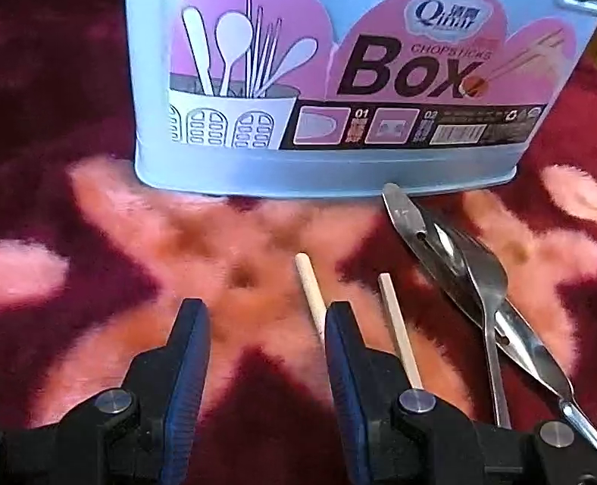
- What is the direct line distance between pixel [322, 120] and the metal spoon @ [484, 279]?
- 83 mm.
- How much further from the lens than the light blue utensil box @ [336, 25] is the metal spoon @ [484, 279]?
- 33 mm.
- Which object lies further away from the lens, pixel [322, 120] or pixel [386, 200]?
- Pixel [386, 200].
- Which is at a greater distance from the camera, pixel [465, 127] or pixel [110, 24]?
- Pixel [110, 24].
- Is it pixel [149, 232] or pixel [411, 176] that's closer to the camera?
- Pixel [149, 232].
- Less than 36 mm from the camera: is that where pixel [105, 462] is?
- No.
